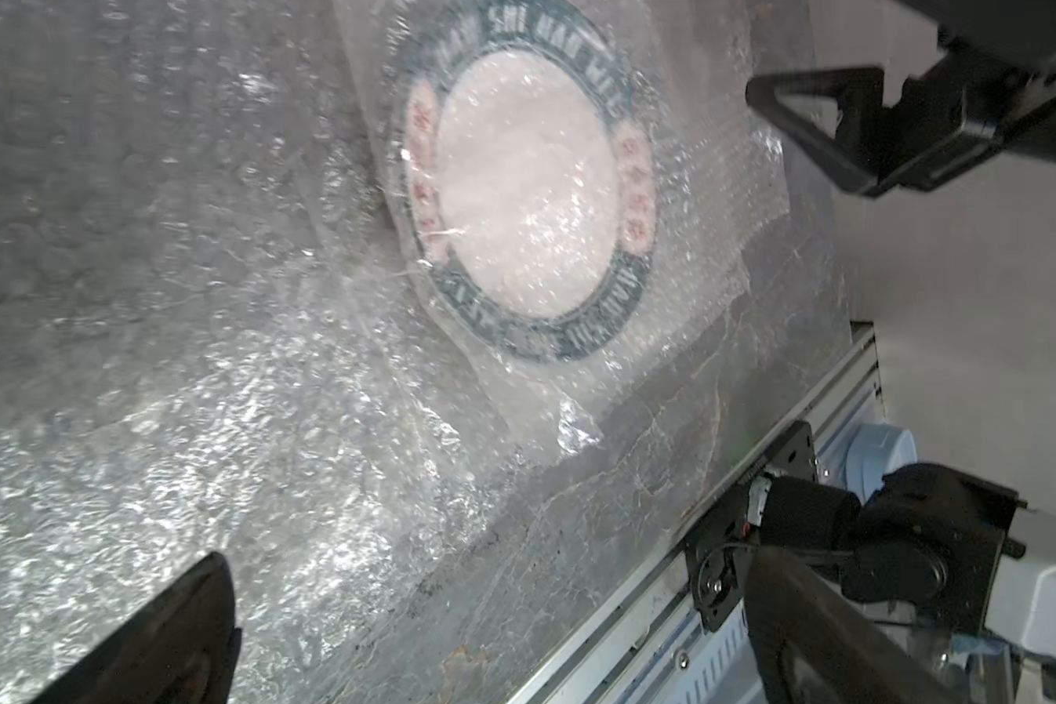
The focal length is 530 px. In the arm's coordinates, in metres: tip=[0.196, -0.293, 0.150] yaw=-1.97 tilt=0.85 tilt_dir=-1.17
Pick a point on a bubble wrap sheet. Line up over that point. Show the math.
Bubble wrap sheet: at (98, 353)
Spot straight below the gripper: (278, 472)
Offset right in the image ≈ -0.057 m
Offset up in the image ≈ 0.042 m
Image right, in the arm's axes = (cos(yaw), sin(yaw)) = (cos(-1.97), sin(-1.97)) = (-0.389, -0.921)
Image up, in the arm's axes = (-sin(yaw), cos(yaw)) = (0.921, -0.389)
Move = offset right * image right + offset up * image up = -0.057 * (-0.389, -0.921) + 0.042 * (0.921, -0.389) = (0.061, 0.036) m
New position = tip + move = (0.196, -0.293) + (0.061, 0.036) = (0.257, -0.257) m
Length of the move = sqrt(0.061^2 + 0.036^2) = 0.071 m
Lined up before moving (within 0.02 m)? 0.071 >= 0.02, so no
